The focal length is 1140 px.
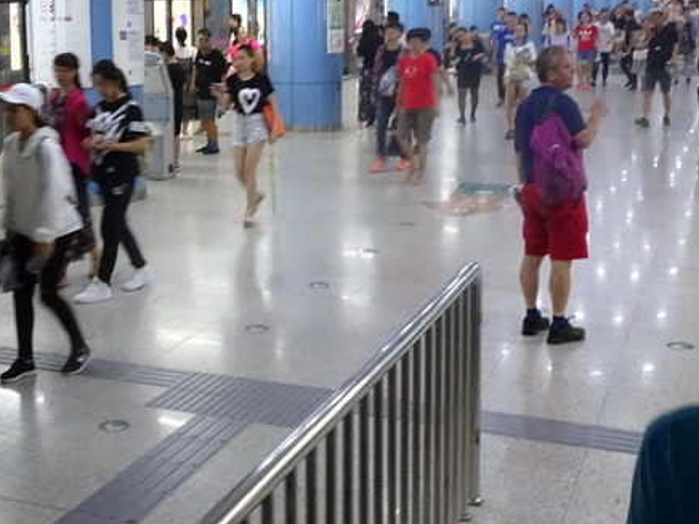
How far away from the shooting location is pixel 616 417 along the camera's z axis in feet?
19.3

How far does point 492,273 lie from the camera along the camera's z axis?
884cm

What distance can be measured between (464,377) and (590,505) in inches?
31.1

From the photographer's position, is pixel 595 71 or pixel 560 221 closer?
pixel 560 221

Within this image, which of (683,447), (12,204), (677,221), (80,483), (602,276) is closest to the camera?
(683,447)

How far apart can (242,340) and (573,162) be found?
2207 millimetres

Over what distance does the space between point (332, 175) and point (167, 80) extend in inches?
91.9

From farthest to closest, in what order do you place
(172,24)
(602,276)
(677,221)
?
(172,24) > (677,221) > (602,276)

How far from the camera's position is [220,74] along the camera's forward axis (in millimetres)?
15268

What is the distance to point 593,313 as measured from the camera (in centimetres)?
779

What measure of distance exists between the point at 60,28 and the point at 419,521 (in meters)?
8.76

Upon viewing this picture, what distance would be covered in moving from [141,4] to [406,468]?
915 cm

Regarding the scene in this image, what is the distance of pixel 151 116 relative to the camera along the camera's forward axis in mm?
13701

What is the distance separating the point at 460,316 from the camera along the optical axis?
4412 mm

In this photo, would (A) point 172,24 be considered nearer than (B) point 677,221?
No

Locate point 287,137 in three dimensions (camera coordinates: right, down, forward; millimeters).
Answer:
(-961, -1950, 17771)

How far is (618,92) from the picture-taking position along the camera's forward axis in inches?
993

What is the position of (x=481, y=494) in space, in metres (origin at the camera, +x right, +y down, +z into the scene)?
(0.53, 0.95, 4.96)

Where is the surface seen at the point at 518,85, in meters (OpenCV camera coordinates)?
(2.33, -2.47, 16.24)

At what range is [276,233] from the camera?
1012cm

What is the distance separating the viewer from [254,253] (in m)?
9.33

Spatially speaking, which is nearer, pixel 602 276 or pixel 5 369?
pixel 5 369

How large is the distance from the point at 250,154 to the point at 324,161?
14.9ft
